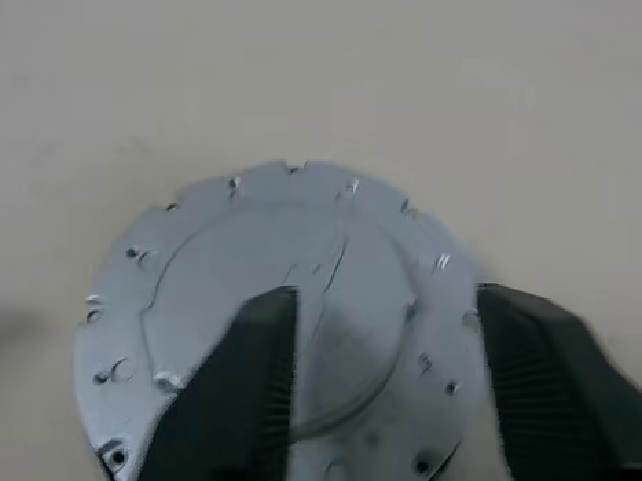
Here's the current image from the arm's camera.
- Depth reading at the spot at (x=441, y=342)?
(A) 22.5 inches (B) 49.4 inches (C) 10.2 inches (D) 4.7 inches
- (D) 4.7 inches
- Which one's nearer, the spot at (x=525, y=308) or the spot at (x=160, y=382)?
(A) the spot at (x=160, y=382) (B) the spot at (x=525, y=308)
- (B) the spot at (x=525, y=308)
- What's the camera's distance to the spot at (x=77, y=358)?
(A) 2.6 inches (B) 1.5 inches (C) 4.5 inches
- (C) 4.5 inches
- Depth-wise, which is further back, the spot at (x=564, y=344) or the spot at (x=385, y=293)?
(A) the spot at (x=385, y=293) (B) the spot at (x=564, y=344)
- (A) the spot at (x=385, y=293)
